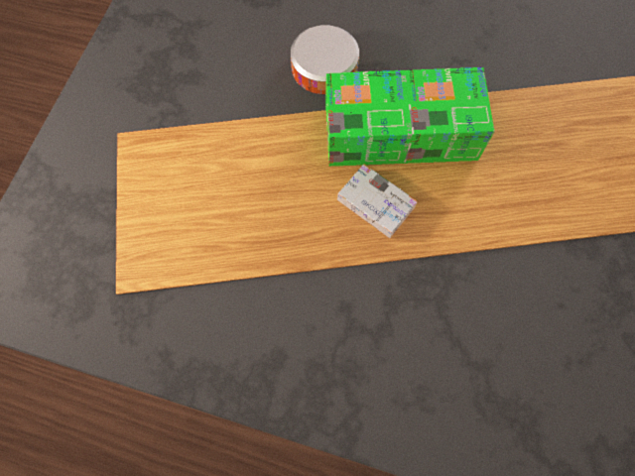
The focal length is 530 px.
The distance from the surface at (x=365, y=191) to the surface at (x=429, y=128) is 97 millimeters.
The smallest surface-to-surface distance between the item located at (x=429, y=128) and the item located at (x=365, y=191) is 7 millimeters.
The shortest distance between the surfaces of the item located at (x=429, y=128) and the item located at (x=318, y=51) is 17 millimeters.
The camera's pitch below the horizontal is 70 deg.
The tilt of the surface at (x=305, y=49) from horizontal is 0 deg.
